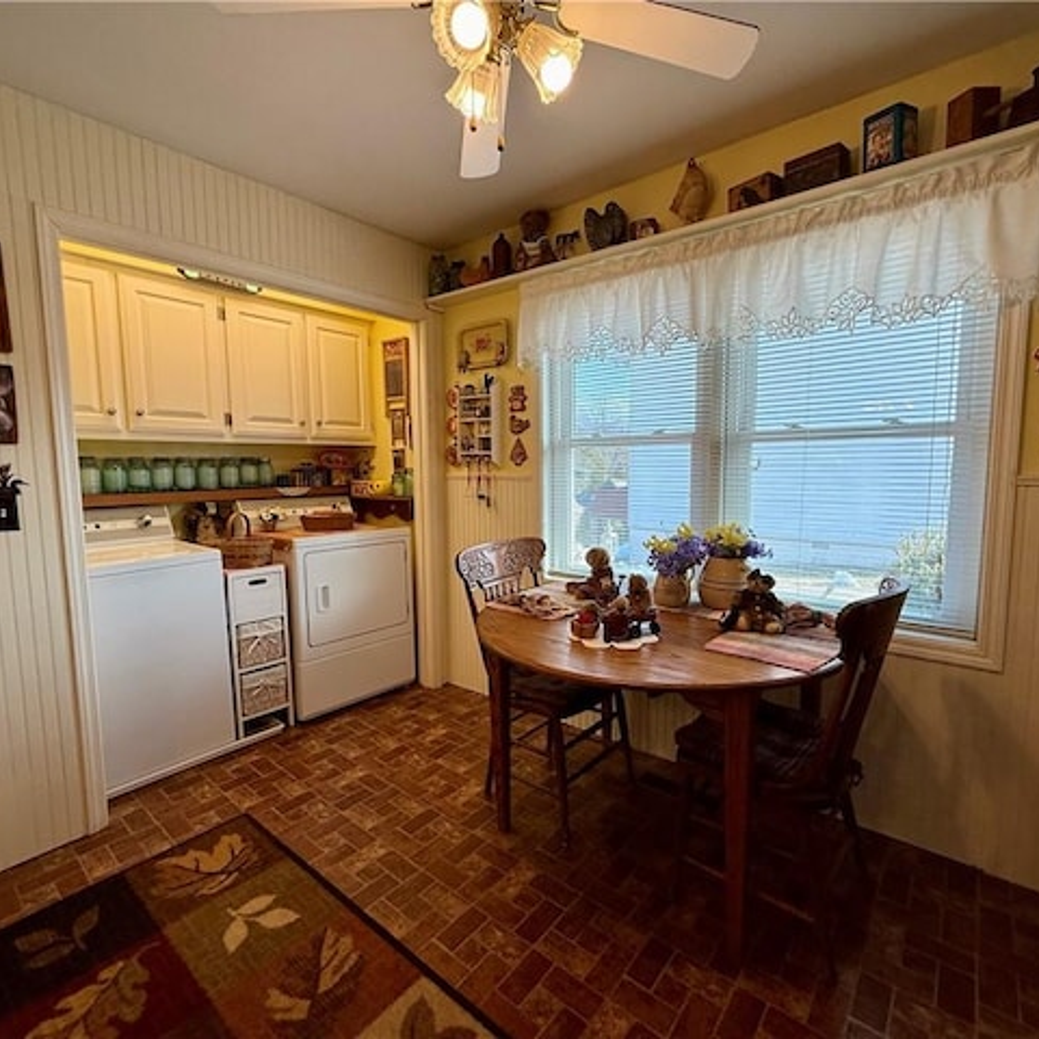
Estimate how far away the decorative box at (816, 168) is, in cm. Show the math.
Edge pixels: (781, 179), (851, 157)
Actual size ≈ 25.2 cm
Size in pixels = √((851 − 781)² + (179 − 157)²) = 73 px
Focal length ≈ 570 px
Distance = focal length × actual size ÷ size in pixels = 570 × 25.2 ÷ 73 = 196.8 cm
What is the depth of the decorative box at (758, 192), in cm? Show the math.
Edge pixels: (727, 200), (782, 182)
Actual size ≈ 21.3 cm
Size in pixels = √((782 − 727)² + (200 − 182)²) = 58 px
Distance = focal length × actual size ÷ size in pixels = 570 × 21.3 ÷ 58 = 209.3 cm
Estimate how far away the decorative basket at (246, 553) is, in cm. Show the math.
Edge pixels: (221, 554), (273, 551)
Actual size ≈ 26.0 cm
Size in pixels = √((273 − 221)² + (554 − 551)²) = 52 px
Distance = focal length × actual size ÷ size in pixels = 570 × 26.0 ÷ 52 = 285.0 cm
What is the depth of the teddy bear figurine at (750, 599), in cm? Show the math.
Edge pixels: (719, 621), (786, 621)
Actual size ≈ 22.9 cm
Size in pixels = 786 − 719 = 67 px
Distance = focal length × actual size ÷ size in pixels = 570 × 22.9 ÷ 67 = 194.8 cm
